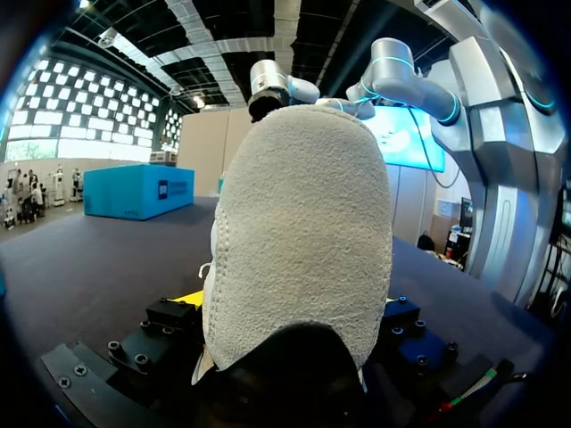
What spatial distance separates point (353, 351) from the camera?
43mm

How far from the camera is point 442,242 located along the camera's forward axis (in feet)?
6.36

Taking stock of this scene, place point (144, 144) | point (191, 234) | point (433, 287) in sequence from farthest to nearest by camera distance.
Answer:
point (144, 144) > point (191, 234) > point (433, 287)

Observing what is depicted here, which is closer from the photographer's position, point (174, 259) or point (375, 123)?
point (174, 259)

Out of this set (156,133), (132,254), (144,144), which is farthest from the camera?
(156,133)

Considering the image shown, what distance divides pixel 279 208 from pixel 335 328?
0.04 metres

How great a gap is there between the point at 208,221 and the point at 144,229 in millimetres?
167

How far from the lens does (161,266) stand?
193 millimetres

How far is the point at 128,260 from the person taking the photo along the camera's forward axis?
182mm

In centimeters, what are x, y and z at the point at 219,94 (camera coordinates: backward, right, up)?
(-504.5, -217.8, 415.3)

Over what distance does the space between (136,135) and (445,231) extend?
7.48m

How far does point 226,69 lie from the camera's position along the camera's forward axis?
3648 millimetres

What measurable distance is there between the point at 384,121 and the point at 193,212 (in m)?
1.93

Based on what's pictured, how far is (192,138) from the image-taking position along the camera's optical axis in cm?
232.1

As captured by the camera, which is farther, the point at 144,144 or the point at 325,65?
the point at 144,144

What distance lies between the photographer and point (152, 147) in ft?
15.11

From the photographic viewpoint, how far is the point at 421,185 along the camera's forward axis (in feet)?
6.96

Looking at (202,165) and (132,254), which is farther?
(202,165)

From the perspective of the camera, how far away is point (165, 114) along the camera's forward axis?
15.789 ft

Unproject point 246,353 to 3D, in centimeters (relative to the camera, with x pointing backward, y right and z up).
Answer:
(-4.2, -1.0, -3.8)

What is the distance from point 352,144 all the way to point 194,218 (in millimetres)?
498

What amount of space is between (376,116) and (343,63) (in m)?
3.13

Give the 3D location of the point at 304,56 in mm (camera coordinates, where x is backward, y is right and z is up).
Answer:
(-3429, 514, 4065)
